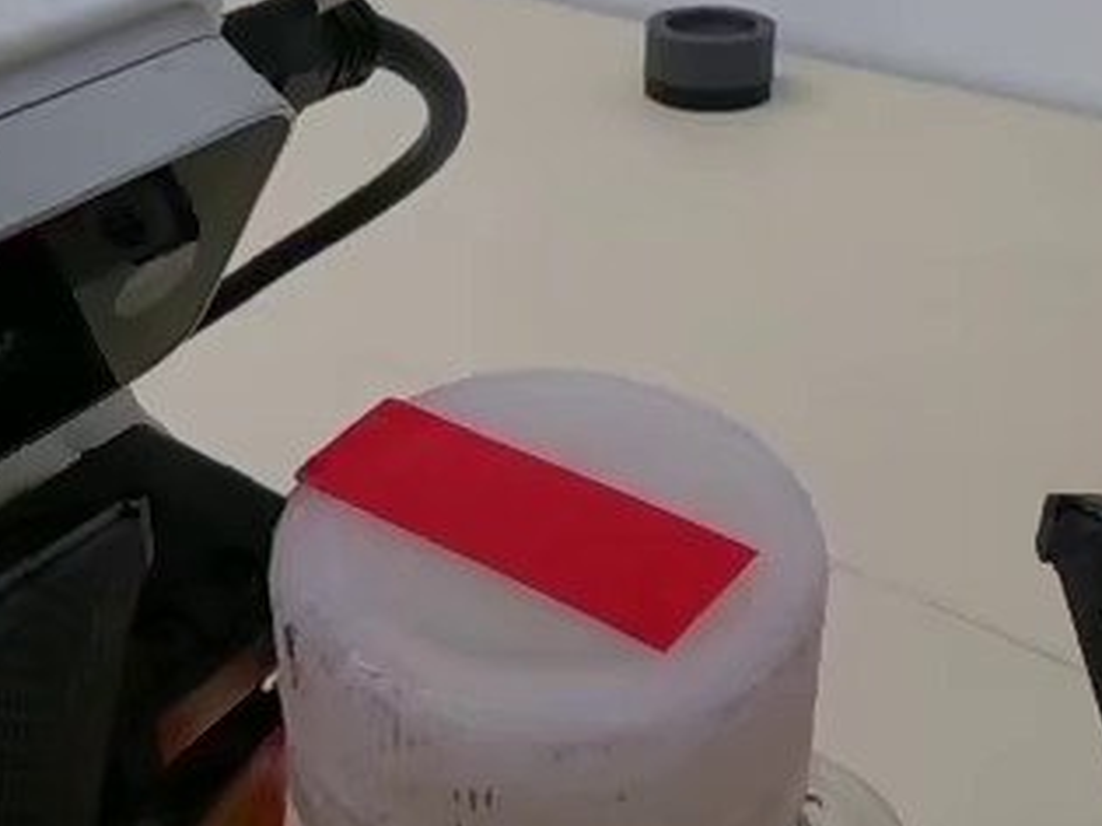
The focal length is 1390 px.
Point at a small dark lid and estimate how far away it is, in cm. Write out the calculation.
Pixel: (711, 57)
Opposite edges: (648, 57), (774, 57)
Size in pixels = 774 - 648 = 126 px
Physical size: about 5.8 cm
Depth = focal length * physical size / size in pixels = 1390 * 5.8 / 126 = 64.0 cm
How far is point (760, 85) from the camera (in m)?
0.65
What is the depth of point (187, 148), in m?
0.11
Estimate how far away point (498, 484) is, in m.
0.10
